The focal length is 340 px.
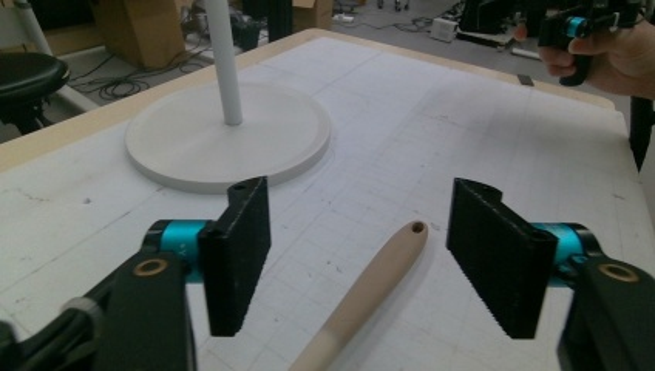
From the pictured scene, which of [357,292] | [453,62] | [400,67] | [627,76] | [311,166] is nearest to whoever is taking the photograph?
[357,292]

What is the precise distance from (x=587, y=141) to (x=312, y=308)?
0.396 meters

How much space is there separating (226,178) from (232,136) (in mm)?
67

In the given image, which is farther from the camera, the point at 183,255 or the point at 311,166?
the point at 311,166

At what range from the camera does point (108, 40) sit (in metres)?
2.088

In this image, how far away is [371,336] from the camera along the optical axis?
0.200m

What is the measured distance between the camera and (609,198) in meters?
0.318

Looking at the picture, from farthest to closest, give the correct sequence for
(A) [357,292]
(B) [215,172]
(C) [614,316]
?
(B) [215,172]
(A) [357,292]
(C) [614,316]

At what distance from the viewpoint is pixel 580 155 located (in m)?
0.376

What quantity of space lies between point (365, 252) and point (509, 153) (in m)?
0.225

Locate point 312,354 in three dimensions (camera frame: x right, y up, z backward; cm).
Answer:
(-0.8, -9.6, -18.9)

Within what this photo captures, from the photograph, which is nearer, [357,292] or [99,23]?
[357,292]

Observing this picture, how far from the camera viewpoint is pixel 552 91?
52.9 cm

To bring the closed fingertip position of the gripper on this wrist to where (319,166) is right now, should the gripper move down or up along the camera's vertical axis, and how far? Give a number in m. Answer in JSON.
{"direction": "up", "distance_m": 0.026}

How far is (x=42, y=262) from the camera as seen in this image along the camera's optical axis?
223 mm

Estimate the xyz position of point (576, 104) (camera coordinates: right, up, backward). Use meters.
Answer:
(0.363, 0.118, -0.484)

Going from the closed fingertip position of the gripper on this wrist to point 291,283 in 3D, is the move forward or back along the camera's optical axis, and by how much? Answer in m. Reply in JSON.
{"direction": "forward", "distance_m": 0.111}

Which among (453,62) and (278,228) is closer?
(278,228)

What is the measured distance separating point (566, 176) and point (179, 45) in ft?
7.456

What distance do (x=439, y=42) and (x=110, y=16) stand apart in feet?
7.655

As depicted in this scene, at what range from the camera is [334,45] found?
2.017 ft

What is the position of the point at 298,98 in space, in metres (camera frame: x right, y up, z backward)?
(-0.036, 0.108, -0.413)

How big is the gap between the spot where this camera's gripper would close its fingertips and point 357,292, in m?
0.111

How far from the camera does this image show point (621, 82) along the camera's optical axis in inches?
13.87

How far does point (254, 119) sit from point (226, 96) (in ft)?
0.137

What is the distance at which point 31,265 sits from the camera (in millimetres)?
221

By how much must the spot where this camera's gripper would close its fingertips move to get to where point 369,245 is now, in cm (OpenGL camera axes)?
(2.2, -3.8, -14.1)
